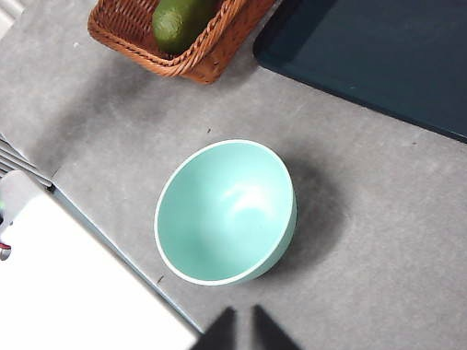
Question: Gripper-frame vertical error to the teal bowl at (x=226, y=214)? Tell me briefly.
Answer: Go 60 mm down.

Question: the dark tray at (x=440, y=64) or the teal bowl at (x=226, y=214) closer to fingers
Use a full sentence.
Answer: Of the dark tray at (x=440, y=64) and the teal bowl at (x=226, y=214), the fingers are closer to the teal bowl.

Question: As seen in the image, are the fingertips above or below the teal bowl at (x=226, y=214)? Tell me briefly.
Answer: In the image, the fingertips are below the teal bowl at (x=226, y=214).

